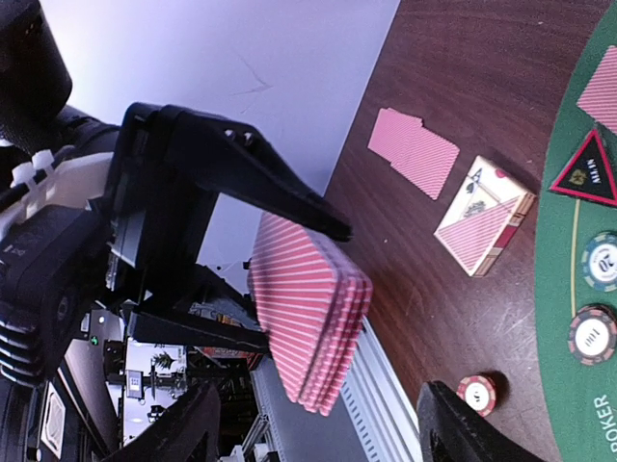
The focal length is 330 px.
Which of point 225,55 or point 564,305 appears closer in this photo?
point 564,305

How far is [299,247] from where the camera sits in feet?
0.40

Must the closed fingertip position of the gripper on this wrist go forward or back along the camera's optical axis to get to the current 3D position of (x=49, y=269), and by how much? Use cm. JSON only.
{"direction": "back", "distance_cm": 3.3}

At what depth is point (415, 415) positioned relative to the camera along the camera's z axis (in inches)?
12.65

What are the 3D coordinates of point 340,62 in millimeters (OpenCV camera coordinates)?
(47, -285, 508)

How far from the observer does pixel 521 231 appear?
0.24 m

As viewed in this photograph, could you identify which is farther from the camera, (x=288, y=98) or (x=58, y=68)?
(x=288, y=98)

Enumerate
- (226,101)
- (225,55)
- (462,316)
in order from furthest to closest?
(226,101) > (225,55) > (462,316)

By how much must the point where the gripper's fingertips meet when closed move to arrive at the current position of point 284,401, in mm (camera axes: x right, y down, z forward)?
(-64, 330, 564)

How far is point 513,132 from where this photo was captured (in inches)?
9.95

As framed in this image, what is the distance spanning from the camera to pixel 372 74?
1.580 ft

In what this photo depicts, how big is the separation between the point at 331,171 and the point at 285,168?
0.50 metres

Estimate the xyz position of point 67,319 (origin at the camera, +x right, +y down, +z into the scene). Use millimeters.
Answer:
(-71, 26, 73)

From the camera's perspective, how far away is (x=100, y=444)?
14.306ft

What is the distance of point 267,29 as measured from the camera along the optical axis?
452mm

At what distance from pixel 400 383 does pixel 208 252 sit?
1.601 ft

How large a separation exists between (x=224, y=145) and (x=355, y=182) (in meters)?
0.41

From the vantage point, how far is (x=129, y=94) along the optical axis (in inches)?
17.71

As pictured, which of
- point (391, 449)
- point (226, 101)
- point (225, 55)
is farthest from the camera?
point (226, 101)

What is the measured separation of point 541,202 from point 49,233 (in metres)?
0.30

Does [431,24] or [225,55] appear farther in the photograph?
[225,55]

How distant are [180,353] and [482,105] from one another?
3.92 m

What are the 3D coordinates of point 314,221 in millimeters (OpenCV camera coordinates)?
(1, -3, 125)

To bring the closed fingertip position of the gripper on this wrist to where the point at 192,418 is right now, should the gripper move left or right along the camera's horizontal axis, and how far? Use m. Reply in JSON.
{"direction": "left", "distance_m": 0.034}

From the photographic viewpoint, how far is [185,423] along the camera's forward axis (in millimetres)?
71

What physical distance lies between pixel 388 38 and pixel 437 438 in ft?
1.71

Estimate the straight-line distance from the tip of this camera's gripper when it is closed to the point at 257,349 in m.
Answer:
0.06
